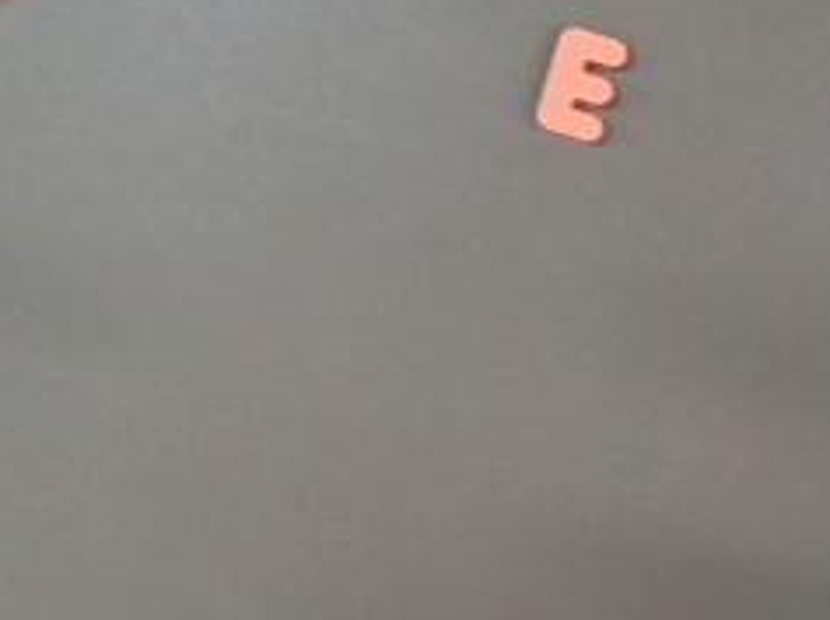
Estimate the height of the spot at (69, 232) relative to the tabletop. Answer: 0 mm.
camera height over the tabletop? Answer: 422 mm.
